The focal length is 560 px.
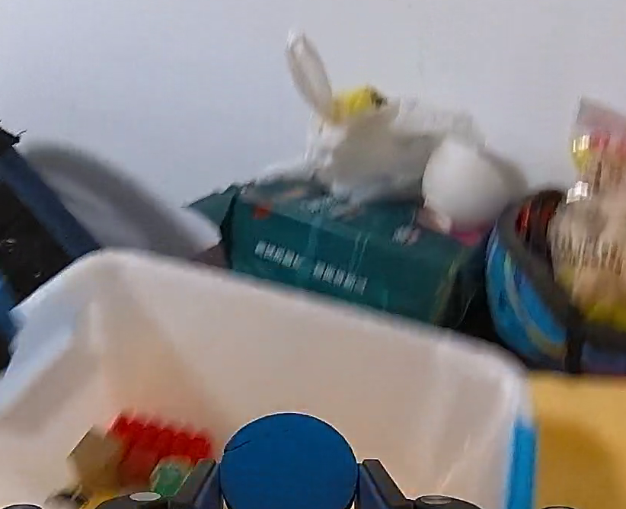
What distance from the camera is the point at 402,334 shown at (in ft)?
0.935

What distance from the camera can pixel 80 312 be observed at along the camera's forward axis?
30.9 cm

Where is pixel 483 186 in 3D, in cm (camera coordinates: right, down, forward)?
(16.7, -7.0, 54.1)

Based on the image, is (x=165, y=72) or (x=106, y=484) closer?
(x=106, y=484)

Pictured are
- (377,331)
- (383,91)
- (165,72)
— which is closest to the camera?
(377,331)

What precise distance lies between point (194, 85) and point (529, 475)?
74.2cm

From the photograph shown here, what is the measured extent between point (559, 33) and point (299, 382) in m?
0.470

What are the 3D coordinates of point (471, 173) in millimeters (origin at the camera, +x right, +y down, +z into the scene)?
(155, -82, 540)

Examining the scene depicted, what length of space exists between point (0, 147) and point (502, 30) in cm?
62.0

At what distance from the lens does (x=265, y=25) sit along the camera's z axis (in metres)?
0.716

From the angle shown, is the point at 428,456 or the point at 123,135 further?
the point at 123,135

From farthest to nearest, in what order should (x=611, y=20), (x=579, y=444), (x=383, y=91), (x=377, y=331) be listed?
(x=383, y=91) > (x=611, y=20) > (x=579, y=444) > (x=377, y=331)

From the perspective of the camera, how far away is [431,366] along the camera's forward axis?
283mm

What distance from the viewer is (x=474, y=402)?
0.902 ft

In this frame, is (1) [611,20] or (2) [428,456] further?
(1) [611,20]

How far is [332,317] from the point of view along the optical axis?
29.3 centimetres

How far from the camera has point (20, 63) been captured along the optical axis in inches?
39.46

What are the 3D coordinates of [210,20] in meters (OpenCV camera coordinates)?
(-0.140, -0.337, 0.755)

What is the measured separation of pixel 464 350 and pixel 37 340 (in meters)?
0.224

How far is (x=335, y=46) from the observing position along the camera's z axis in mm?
679

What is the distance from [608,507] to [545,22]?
47.7 centimetres

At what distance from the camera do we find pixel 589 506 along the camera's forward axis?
0.314 metres

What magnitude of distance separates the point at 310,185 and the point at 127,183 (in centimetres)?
45.8
